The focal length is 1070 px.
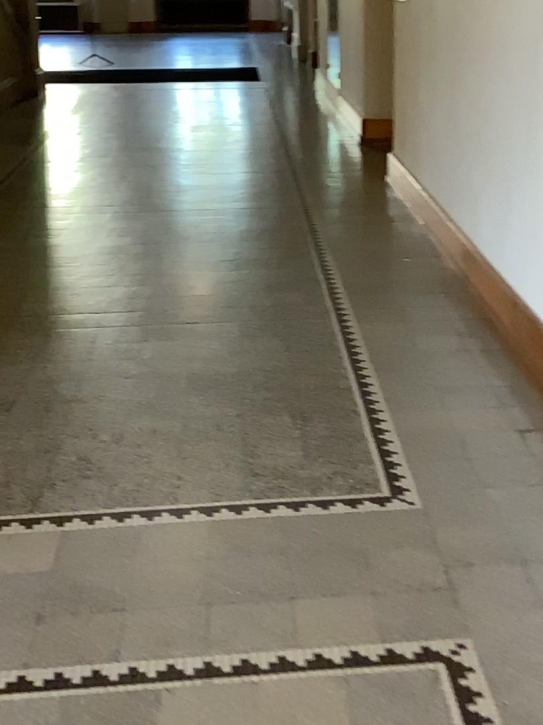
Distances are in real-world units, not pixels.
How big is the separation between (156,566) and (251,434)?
31.4 inches

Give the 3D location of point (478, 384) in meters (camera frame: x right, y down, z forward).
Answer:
(0.75, 0.08, 3.88)

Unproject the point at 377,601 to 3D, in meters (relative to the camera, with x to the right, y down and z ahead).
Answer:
(0.26, 0.58, 2.66)

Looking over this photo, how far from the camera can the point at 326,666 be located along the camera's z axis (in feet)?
7.94

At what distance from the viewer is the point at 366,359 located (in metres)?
4.13

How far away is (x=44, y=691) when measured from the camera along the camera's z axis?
2.39 meters

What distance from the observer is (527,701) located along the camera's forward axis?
229 centimetres

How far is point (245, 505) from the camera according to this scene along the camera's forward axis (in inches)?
122

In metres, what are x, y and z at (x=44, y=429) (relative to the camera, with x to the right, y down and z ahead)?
(-0.75, 0.22, 3.63)

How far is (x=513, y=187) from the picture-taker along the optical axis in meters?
4.10

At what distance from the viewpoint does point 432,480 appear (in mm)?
3212

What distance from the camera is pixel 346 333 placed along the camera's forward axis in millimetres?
4403

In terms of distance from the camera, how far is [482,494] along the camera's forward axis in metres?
3.11
